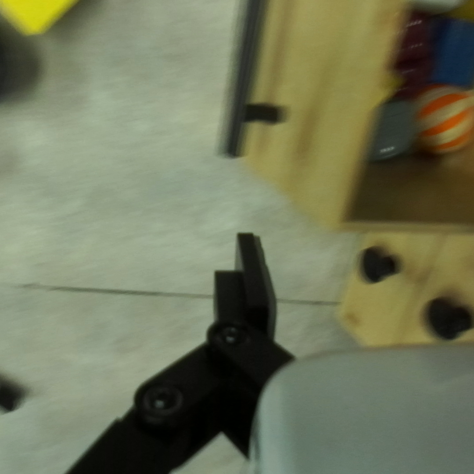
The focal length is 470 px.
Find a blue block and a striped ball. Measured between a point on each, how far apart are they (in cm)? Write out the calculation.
Blue block: pixel (464, 52), depth ≈ 32.4 cm
Striped ball: pixel (447, 119), depth ≈ 32.8 cm
Difference in the image plane ≈ 4.6 cm
Depth difference = 32.8 − 32.4 = 0.4 cm
Distance = √(difference in the image plane² + depth difference²) = √(4.6² + 0.4²) = 4.6 cm
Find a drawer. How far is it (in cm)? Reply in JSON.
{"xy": [304, 106], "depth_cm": 24.5}
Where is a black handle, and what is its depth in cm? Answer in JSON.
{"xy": [238, 87], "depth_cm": 25.2}
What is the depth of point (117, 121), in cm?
31.8
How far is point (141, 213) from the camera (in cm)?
35.6
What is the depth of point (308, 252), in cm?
42.8
